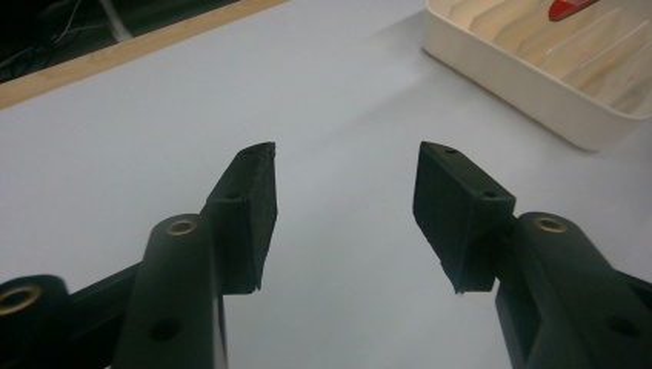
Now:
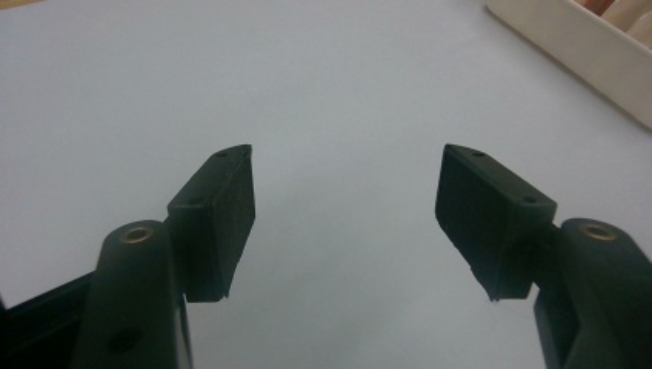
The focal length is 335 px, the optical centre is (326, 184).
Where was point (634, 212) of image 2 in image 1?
hidden
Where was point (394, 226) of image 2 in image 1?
[341, 274]
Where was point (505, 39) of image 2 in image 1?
[443, 76]
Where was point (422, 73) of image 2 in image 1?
[365, 120]
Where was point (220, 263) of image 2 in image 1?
on the gripper
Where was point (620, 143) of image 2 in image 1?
[553, 165]
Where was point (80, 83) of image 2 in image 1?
[55, 173]
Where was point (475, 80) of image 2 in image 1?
[416, 121]
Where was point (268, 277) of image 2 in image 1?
[226, 337]
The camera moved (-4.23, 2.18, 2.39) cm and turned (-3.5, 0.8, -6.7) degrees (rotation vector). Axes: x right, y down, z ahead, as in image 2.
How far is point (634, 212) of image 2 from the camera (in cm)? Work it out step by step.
In image 1: hidden, so can't triangulate
Estimated depth ~ 23.6 cm
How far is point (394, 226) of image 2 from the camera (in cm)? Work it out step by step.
In image 1: (341, 274)
Lens distortion: small
Corrected for the turn = (341, 274) rotated by (3.5, -0.8, 6.7) degrees = (327, 253)
Shift in x = 327 - 394 = -67 px
Pixels from centre = 327 - 326 = 1 px
Depth = (focal length * move right - pixels from centre * move ahead) / shift = (335 * (-4.23) - 1 * 2.39) / (-67) = (-1417.05 - 2.39) / (-67) = -1419.44 / (-67) = 21.2 cm
